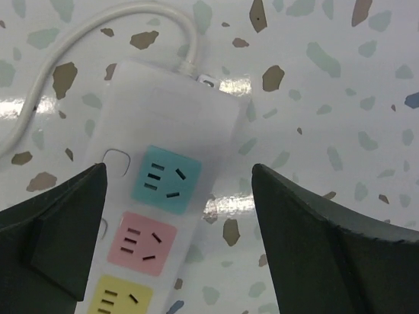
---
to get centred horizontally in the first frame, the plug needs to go right.
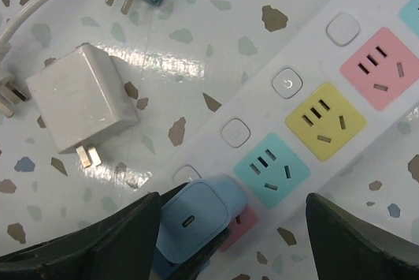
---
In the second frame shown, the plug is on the left.
